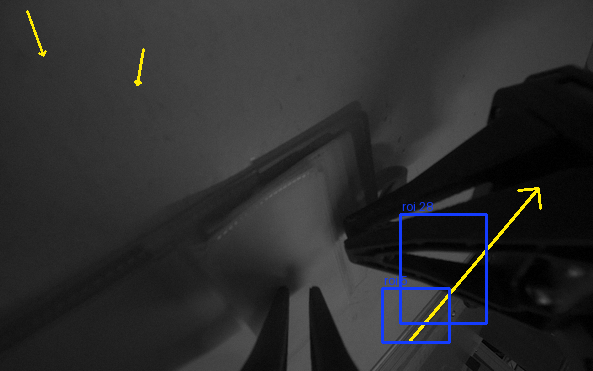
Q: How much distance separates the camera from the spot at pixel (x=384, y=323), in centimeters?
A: 20.1
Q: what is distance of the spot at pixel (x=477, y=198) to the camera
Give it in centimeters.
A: 7.1
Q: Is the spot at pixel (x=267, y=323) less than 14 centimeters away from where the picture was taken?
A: yes
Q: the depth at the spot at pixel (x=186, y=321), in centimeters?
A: 8.0
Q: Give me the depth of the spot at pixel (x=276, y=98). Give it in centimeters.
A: 7.6
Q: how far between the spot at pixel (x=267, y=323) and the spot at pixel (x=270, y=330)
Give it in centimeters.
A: 0.4
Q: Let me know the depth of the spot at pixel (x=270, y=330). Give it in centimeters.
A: 6.8
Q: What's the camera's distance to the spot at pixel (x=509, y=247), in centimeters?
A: 6.4
